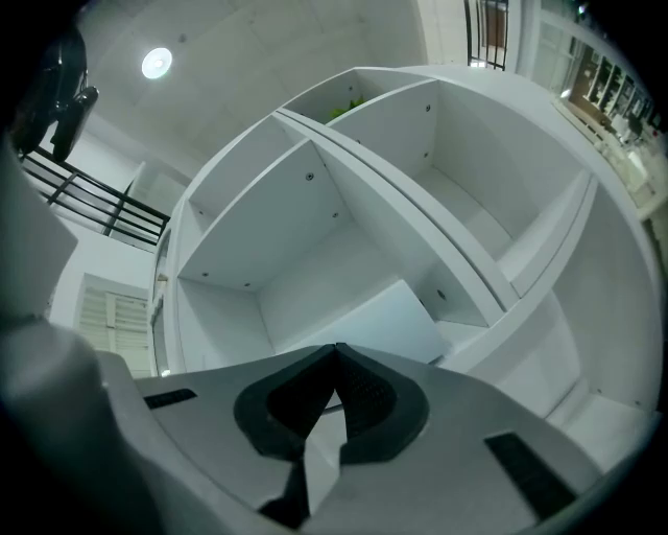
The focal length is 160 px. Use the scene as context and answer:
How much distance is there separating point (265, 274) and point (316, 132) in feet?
1.17

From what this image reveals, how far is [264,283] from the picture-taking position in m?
0.45

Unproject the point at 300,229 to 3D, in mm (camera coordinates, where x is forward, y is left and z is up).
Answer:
(349, 82, 86)

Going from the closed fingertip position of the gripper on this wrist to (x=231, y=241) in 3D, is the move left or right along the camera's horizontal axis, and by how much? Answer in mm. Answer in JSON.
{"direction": "left", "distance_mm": 202}

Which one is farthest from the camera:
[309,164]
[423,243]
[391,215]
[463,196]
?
[463,196]

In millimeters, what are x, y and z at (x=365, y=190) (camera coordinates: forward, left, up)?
(163, -33, 85)

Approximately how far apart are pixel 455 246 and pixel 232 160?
58.4cm

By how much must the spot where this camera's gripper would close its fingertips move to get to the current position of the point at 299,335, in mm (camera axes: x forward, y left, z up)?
(272, 87, -122)

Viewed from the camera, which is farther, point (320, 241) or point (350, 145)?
point (320, 241)

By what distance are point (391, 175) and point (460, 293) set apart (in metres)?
0.12

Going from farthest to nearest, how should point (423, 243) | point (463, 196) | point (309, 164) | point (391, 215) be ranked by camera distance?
point (463, 196) → point (309, 164) → point (391, 215) → point (423, 243)

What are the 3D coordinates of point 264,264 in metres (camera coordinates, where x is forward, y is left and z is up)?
(0.388, 0.185, 0.006)

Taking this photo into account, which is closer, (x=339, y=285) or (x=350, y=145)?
(x=350, y=145)

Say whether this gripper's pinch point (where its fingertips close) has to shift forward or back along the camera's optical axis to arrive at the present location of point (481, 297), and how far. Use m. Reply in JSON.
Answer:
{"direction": "back", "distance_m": 0.021}

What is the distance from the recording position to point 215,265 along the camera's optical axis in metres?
0.30

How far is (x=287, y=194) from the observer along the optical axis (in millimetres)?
264

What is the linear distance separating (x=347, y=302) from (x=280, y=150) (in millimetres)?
499

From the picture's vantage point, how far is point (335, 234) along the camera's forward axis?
0.41m

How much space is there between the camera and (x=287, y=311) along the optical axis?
409 millimetres

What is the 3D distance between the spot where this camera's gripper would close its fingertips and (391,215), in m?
0.12

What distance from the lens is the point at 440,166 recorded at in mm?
335

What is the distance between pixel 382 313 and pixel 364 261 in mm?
270

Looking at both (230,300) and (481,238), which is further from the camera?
(230,300)

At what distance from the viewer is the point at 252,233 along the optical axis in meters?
0.29

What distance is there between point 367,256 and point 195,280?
41.4cm

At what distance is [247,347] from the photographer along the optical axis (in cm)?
33.1

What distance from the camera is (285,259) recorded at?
16.23 inches
